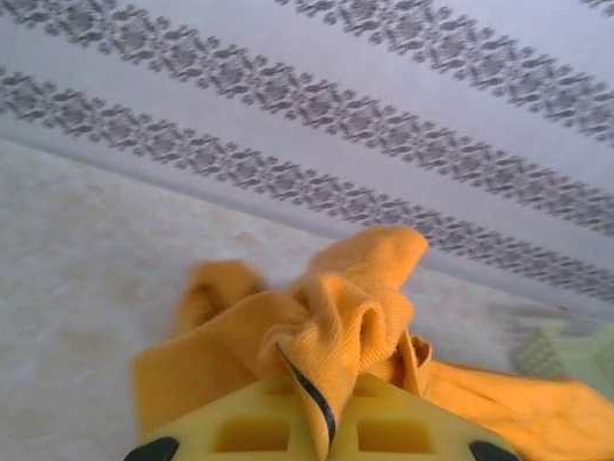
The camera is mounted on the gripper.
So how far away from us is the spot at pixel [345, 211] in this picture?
Measured from the camera, the spot at pixel [345, 211] is 71.4 cm away.
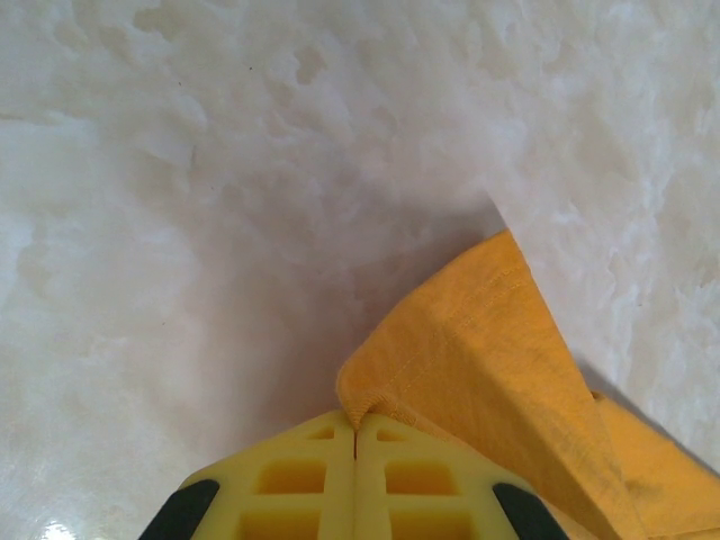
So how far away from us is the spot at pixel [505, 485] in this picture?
Measured from the camera, the spot at pixel [505, 485] is 6.4 cm away.
